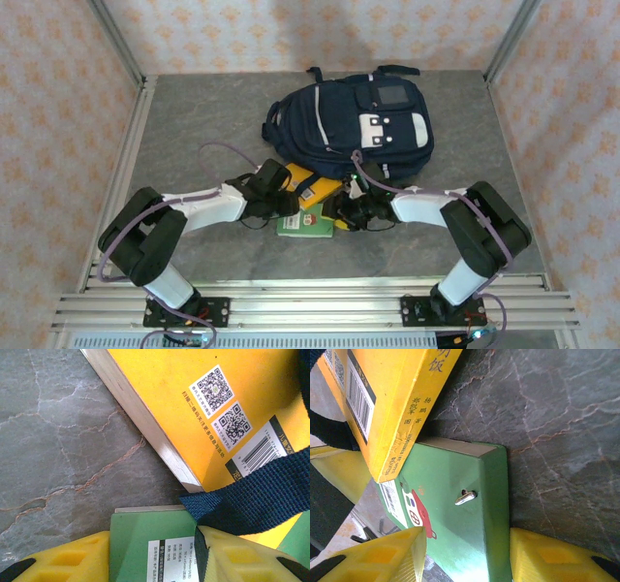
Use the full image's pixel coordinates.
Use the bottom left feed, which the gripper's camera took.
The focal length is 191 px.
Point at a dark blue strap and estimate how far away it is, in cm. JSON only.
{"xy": [256, 489], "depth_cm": 6.9}
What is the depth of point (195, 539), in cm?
9.2
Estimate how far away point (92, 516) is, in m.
0.090
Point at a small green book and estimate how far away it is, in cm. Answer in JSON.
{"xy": [146, 544], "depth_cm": 8.3}
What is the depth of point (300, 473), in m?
0.062
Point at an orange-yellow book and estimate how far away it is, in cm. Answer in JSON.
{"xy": [203, 407], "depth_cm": 7.8}
